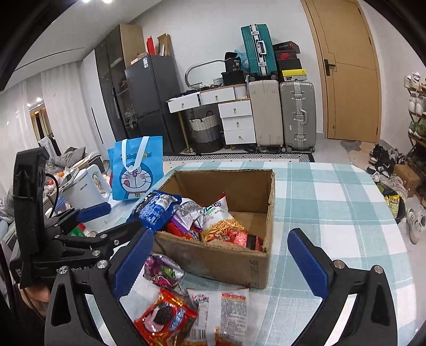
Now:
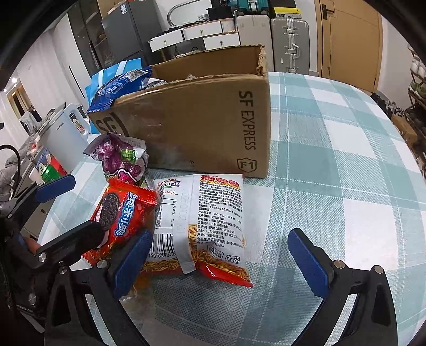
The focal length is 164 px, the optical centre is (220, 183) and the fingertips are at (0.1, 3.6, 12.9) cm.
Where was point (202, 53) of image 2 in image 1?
[221, 172]
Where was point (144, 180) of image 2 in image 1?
[178, 285]
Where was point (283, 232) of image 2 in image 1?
[272, 325]
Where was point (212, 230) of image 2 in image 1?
[228, 329]
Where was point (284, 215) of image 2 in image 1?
[274, 314]
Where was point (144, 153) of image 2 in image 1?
[182, 275]
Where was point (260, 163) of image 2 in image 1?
[261, 283]
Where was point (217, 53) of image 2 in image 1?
[235, 174]
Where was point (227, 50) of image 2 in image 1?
[243, 173]
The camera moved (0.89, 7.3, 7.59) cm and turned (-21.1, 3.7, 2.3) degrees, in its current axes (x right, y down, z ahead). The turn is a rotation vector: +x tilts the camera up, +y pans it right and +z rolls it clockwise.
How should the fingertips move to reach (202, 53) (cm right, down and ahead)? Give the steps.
In image 1: (221, 172)
Lens distortion: too large to triangulate
Estimated depth ≈ 18.7 cm
Right of the camera ≈ -2.8 cm
Down from the camera ≈ -19.6 cm
From the fingertips = (right, down, depth) - fingertips = (-2.8, -19.6, 18.7) - (0.1, 3.6, 12.9) = (-2.9, -23.2, 5.8) cm
If I closed now, would that point be between the fingertips? no
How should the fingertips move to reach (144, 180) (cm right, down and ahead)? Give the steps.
In image 1: (178, 285)
Lens distortion: too large to triangulate
Estimated depth ≈ 16.1 cm
Right of the camera ≈ -8.0 cm
Down from the camera ≈ -0.3 cm
From the fingertips = (right, down, depth) - fingertips = (-8.0, -0.3, 16.1) - (0.1, 3.6, 12.9) = (-8.1, -3.9, 3.2) cm
If I closed now, would that point be between the fingertips? no
